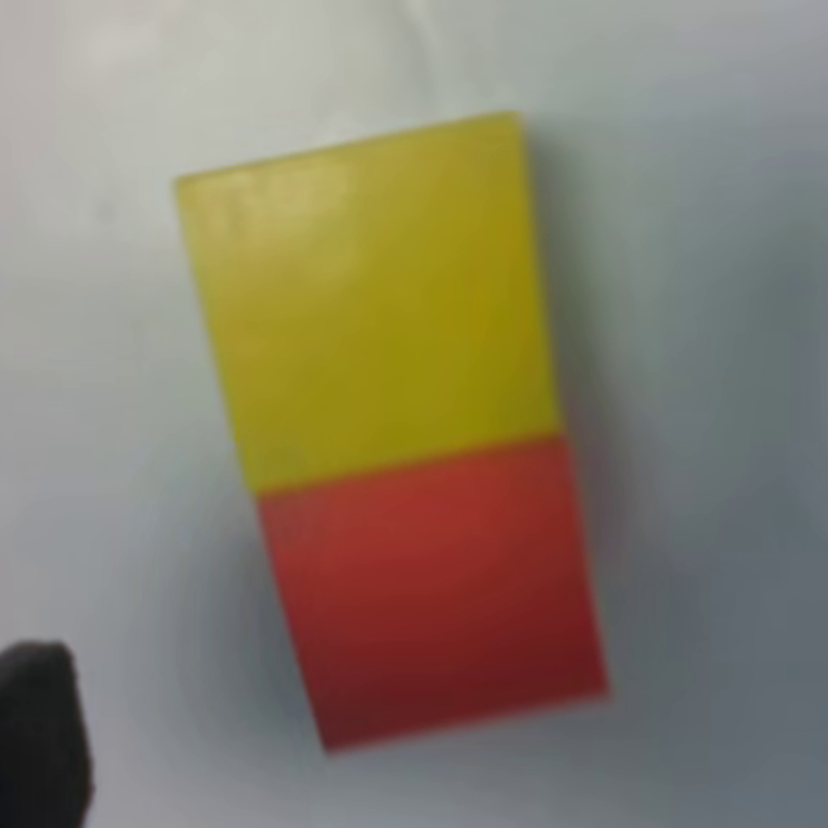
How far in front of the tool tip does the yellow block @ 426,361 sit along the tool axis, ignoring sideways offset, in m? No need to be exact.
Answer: 0.02 m
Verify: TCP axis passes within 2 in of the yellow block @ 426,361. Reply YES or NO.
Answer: YES
